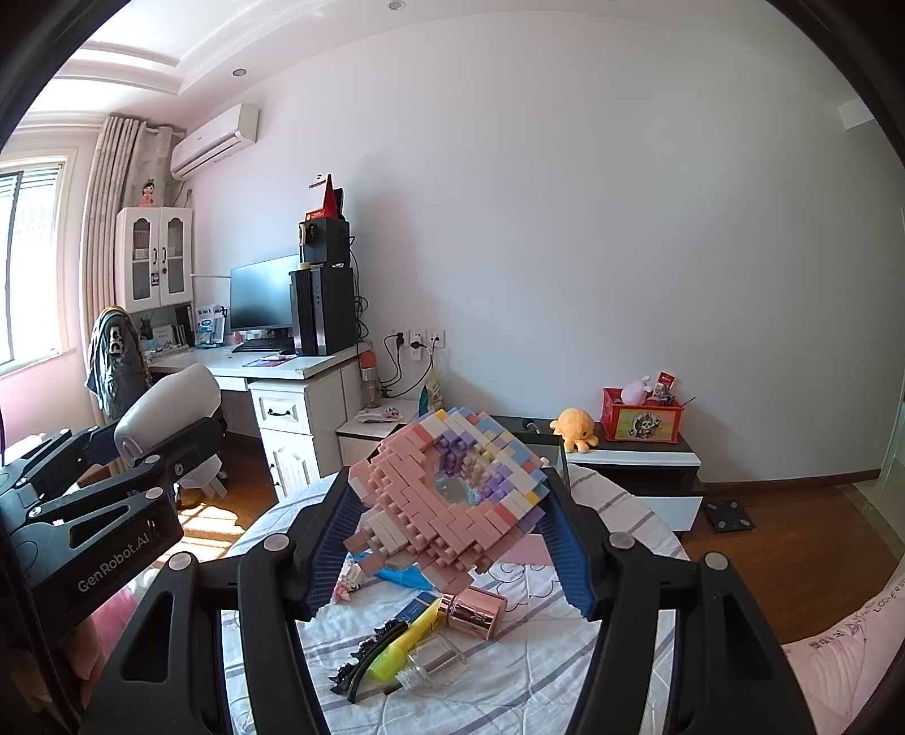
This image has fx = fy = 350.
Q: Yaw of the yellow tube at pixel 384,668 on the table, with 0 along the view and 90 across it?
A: 34°
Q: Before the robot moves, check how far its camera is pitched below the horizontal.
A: 15°
